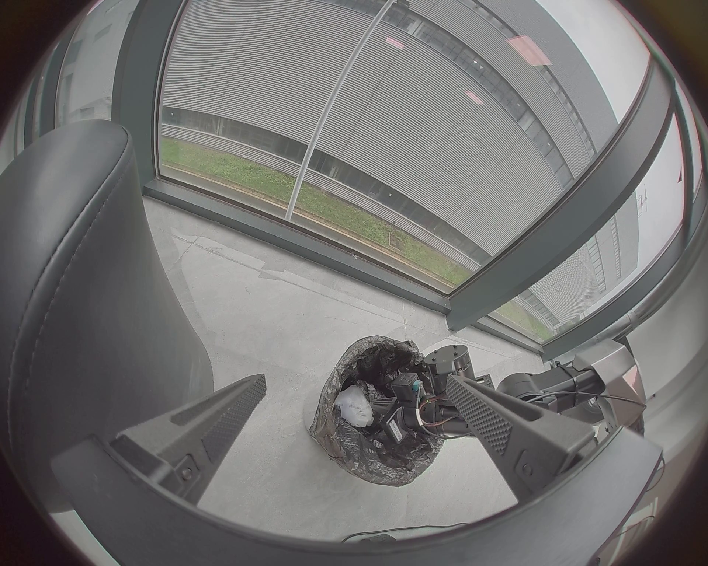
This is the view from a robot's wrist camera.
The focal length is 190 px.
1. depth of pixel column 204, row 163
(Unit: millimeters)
472 mm
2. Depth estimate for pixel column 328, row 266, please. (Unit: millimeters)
681 mm
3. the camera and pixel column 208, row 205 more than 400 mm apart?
yes
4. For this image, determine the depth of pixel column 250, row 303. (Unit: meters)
0.477 m
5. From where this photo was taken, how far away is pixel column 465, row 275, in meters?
0.780 m
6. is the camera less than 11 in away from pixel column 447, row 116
no
